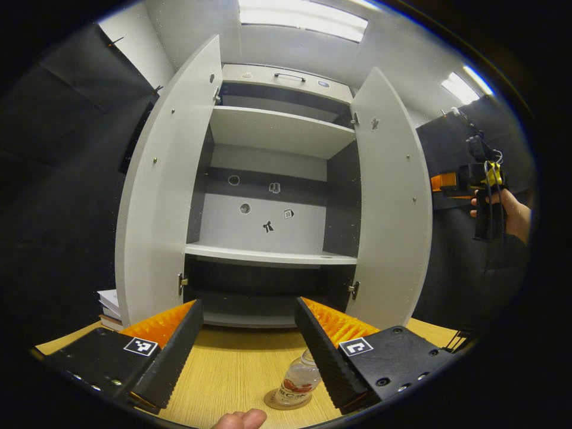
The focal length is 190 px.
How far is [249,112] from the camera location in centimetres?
47.8

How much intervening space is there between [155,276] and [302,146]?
0.658 metres

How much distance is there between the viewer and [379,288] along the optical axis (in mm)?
382

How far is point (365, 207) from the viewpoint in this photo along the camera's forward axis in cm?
50.0

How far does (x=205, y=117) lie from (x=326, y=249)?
64.4 centimetres

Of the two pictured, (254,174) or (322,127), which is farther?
(254,174)

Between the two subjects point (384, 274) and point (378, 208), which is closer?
point (384, 274)

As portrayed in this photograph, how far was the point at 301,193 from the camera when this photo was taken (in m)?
0.750

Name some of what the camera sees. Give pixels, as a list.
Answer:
- bottle [299,381]

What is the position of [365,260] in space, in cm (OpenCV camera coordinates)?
(21.1, 13.3, 46.0)

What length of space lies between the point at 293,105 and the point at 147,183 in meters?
0.639

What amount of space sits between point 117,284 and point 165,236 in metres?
0.133

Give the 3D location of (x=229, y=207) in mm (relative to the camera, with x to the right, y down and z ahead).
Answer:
(-206, -29, 680)

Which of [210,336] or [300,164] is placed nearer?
[210,336]

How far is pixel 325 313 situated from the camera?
118 mm

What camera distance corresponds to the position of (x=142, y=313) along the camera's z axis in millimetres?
159

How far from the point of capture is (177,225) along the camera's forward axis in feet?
1.031

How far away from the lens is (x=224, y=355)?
0.376 metres
